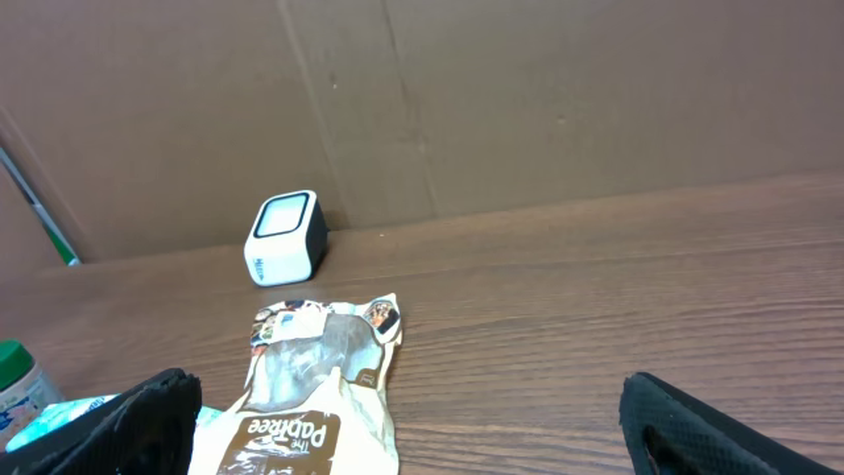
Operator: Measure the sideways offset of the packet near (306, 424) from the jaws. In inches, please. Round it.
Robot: left: 3 inches
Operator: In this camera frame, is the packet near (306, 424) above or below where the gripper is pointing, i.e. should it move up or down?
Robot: down
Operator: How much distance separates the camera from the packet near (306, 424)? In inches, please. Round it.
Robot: 11 inches
